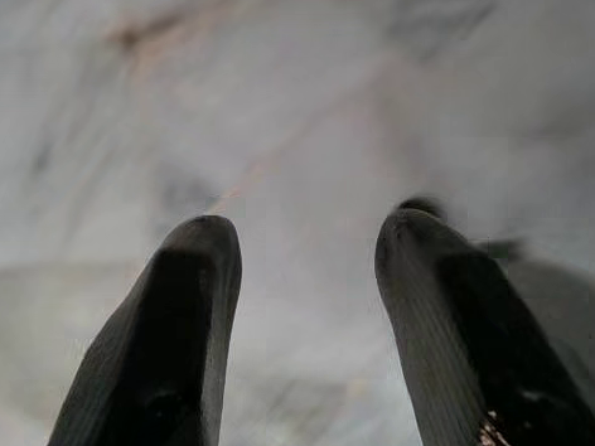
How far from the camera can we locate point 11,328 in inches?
30.68

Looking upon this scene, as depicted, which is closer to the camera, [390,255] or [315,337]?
[390,255]

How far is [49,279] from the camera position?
76.6 cm

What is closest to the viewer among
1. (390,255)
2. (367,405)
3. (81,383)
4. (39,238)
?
(81,383)

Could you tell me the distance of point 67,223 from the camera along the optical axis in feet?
2.477

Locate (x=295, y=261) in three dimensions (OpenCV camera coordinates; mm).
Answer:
(-3, 50, 676)

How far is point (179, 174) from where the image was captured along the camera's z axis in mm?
710

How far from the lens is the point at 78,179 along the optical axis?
0.748 m

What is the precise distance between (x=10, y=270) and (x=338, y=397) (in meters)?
0.531

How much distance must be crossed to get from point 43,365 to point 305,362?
1.364ft

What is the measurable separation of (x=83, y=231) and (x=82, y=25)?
312 mm

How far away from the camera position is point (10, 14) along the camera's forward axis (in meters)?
0.755

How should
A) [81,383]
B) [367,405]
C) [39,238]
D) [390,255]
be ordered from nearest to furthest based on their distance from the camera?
1. [81,383]
2. [390,255]
3. [367,405]
4. [39,238]

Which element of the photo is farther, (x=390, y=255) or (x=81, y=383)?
(x=390, y=255)

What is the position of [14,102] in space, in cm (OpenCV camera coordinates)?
(-43.9, -18.7, 75.9)

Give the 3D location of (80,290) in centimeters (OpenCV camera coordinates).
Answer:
(-32.8, 10.2, 75.9)

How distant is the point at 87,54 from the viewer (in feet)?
2.433

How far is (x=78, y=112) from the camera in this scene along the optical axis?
2.442 feet

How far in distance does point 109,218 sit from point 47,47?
284 mm

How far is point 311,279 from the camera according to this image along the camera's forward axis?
673 millimetres

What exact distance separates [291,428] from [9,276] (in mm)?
487

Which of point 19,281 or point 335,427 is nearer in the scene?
point 335,427

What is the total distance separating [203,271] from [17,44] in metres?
0.855
